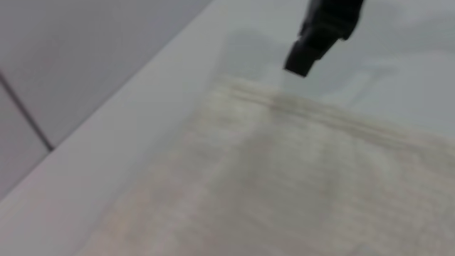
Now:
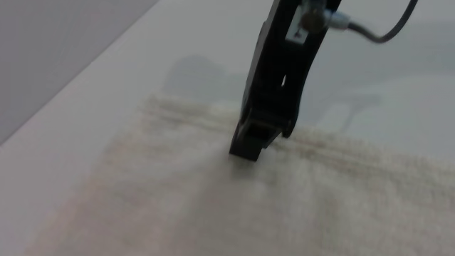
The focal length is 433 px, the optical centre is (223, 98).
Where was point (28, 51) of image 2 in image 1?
[122, 35]
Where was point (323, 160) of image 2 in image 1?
[363, 136]
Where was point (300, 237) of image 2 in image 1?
[345, 190]
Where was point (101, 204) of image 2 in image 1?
[186, 159]
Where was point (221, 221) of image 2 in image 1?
[282, 176]
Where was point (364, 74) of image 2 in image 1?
[398, 69]
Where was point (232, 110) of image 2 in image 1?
[287, 93]
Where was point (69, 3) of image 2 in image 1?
out of view
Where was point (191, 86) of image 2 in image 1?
[252, 71]
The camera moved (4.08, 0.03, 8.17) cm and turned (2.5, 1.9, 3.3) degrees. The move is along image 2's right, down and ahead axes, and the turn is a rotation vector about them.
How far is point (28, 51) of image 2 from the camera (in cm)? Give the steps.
In image 1: (122, 35)
Lens distortion: small
Without the rotation = (122, 35) rotated by (-2.5, -1.9, -3.3) degrees = (104, 60)
Shift in x = 104 - 28 = 76 px
Pixels from centre = 104 - 223 = -119 px
Depth = (focal length × move right - pixels from centre × move ahead) / shift = (433 × 4.08 - (-119) × 8.17) / 76 = (1766.64 - (-972.23)) / 76 = 2738.87 / 76 = 36.0 cm
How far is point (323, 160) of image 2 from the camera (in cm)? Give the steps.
In image 1: (363, 136)
Lens distortion: small
Without the rotation = (363, 136) rotated by (-2.5, -1.9, -3.3) degrees = (350, 147)
Shift in x = 350 - 323 = 27 px
Pixels from centre = 350 - 223 = 127 px
Depth = (focal length × move right - pixels from centre × move ahead) / shift = (433 × 4.08 - 127 × 8.17) / 27 = (1766.64 - 1037.59) / 27 = 729.05 / 27 = 27.0 cm
